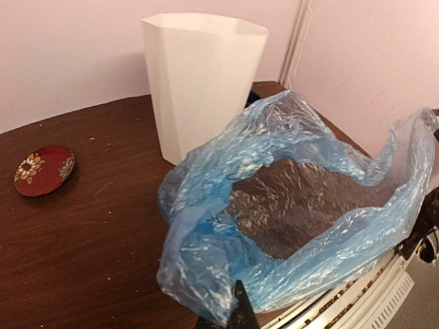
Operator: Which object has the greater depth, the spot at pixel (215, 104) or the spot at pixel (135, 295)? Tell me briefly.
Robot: The spot at pixel (215, 104) is farther.
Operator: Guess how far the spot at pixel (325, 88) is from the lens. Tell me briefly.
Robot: 79.4 cm.
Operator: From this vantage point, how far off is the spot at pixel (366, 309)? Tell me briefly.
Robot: Close to 30.4 cm.
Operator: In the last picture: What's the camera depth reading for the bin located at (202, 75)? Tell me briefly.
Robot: Somewhere near 31.7 cm.
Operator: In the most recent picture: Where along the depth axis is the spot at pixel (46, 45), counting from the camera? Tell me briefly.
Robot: Roughly 42.6 cm.
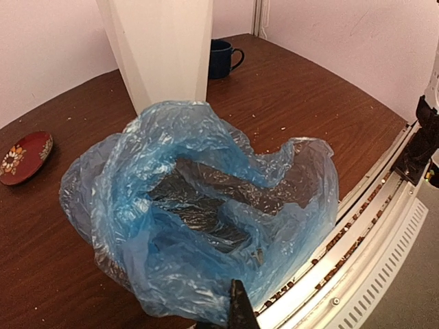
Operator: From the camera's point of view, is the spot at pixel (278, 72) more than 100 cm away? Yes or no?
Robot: No.
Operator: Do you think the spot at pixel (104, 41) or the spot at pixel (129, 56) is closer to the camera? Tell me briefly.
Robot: I'd say the spot at pixel (129, 56).
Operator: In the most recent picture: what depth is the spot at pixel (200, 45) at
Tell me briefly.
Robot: Its depth is about 35.1 cm.
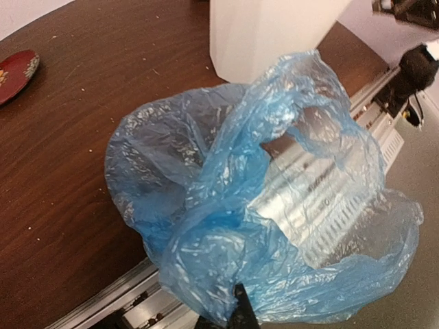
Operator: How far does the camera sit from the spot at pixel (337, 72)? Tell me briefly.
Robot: 44.2 cm from the camera.
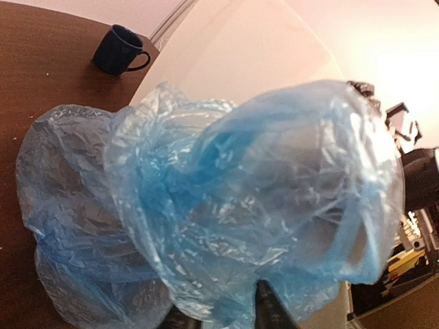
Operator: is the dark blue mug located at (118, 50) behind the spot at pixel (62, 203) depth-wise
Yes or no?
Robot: Yes.
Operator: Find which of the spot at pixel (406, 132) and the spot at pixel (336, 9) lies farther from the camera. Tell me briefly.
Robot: That would be the spot at pixel (336, 9).
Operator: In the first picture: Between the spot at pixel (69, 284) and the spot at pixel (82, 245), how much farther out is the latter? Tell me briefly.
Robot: It's 5.1 cm deeper.
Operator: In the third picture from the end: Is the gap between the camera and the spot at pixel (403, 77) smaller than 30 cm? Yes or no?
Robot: No.
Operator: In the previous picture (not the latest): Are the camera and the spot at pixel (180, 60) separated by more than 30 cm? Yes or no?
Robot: Yes.
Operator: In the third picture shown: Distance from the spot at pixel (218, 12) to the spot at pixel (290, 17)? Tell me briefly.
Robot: Somewhere around 9.9 cm.
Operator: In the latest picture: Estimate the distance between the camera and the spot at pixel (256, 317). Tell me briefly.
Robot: 6.5 cm from the camera.
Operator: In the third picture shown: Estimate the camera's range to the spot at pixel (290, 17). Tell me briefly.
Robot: That's 23.7 cm.
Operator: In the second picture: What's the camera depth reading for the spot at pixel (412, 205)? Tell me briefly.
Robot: It's 33.3 cm away.
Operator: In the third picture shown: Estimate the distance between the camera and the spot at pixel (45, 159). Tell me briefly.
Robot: Depth: 26.8 cm.
